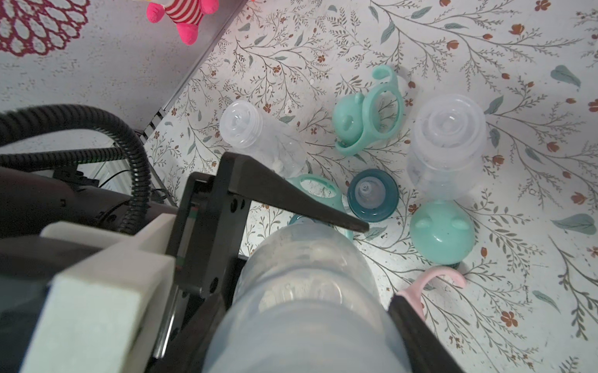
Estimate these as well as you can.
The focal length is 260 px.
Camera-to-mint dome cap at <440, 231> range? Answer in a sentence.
Measured from the camera, the mint dome cap at <440, 231> is 27.1 centimetres away.

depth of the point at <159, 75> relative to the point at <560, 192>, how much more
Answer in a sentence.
Relative to the point at <560, 192>, the point at <159, 75> is further back by 36.4 centimetres.

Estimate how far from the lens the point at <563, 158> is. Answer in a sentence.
The estimated depth of the point at <563, 158> from the camera is 27.6 centimetres.

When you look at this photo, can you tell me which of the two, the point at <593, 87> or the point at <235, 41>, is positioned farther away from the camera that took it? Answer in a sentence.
For the point at <593, 87> versus the point at <235, 41>, the deeper object is the point at <235, 41>.

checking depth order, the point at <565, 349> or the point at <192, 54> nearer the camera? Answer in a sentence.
Weighing the point at <565, 349> against the point at <192, 54> for camera distance, the nearer is the point at <565, 349>.

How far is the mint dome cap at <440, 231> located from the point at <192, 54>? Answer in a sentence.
Taking depth into account, the mint dome cap at <440, 231> and the point at <192, 54> are 63.7 centimetres apart.

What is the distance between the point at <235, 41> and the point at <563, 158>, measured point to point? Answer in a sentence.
A string stretched from the point at <235, 41> to the point at <563, 158> would measure 57.5 centimetres.

